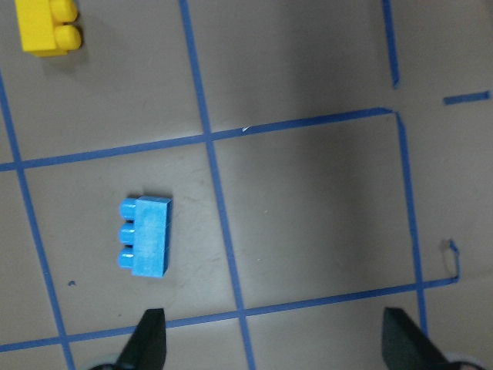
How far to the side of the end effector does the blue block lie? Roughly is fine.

136 mm to the left, approximately.

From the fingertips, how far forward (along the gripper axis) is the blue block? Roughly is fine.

265 mm from the fingertips.

